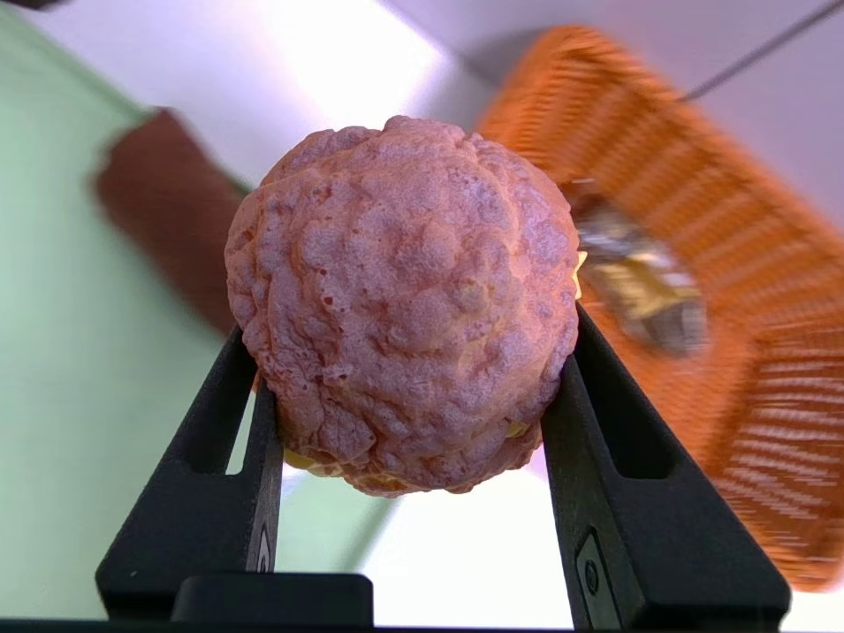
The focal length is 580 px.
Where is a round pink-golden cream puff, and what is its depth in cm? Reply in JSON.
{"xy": [405, 300], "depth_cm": 8.2}
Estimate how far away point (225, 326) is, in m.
0.28
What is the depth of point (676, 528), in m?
0.07
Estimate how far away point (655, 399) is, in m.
0.37
